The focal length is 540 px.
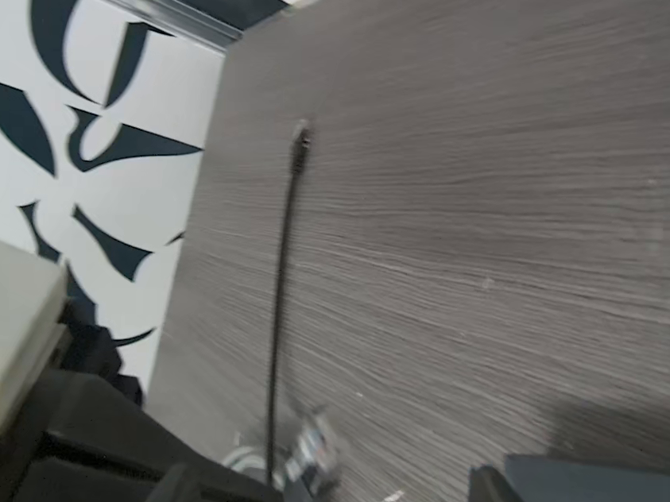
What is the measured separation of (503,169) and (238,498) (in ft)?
0.634

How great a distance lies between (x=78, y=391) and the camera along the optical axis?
0.176m

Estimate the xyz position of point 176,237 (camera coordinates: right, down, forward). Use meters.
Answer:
(-0.214, -0.020, 0.725)

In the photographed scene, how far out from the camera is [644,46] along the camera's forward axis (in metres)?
0.227

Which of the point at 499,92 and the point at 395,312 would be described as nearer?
the point at 499,92

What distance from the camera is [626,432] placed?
0.213 metres

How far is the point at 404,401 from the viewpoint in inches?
12.15

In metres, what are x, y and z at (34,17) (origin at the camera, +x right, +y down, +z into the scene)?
(-0.352, -0.257, 0.599)

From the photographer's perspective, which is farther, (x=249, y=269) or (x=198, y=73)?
(x=198, y=73)

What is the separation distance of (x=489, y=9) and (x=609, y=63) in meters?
0.093

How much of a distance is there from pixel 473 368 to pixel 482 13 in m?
0.194

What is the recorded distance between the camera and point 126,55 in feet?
2.161

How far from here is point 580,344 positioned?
23.2 centimetres

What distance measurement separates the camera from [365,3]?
417 millimetres

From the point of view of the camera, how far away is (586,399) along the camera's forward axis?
22.7 cm

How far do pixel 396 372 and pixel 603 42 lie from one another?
197mm

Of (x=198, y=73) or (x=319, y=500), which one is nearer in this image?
(x=319, y=500)
